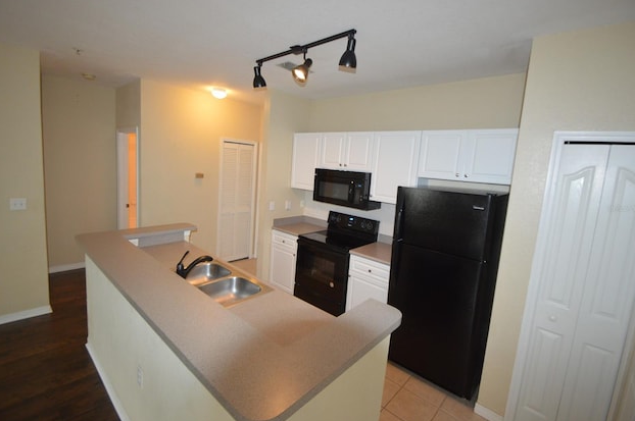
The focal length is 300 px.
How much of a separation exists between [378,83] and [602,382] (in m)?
2.88

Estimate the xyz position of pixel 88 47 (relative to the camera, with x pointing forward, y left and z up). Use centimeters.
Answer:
(253, 197, 140)

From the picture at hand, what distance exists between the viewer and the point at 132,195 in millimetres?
4847

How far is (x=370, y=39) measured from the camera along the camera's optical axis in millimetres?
2003

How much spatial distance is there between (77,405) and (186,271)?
3.83 feet

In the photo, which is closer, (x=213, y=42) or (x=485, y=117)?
(x=213, y=42)

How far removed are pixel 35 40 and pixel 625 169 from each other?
4339mm

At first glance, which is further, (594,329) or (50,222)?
(50,222)

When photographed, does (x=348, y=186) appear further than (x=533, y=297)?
Yes

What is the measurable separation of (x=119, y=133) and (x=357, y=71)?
358 cm

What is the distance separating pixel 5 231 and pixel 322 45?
3388mm

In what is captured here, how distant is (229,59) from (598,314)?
10.6 feet

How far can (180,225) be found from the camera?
2.90m

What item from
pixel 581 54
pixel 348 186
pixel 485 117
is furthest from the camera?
pixel 348 186

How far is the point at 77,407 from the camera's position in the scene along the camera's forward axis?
6.60ft

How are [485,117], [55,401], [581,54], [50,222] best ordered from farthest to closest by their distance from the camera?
[50,222]
[485,117]
[55,401]
[581,54]

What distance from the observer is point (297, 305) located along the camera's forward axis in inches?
68.2

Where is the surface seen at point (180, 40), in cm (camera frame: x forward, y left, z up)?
(223, 104, 129)

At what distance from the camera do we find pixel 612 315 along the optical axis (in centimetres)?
175

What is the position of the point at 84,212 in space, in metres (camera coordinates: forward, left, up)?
(4.23, 3.33, -0.03)

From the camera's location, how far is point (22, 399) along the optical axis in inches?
80.4

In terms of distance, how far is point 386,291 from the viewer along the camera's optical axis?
2.77 meters

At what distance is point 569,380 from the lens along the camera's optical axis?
75.0 inches
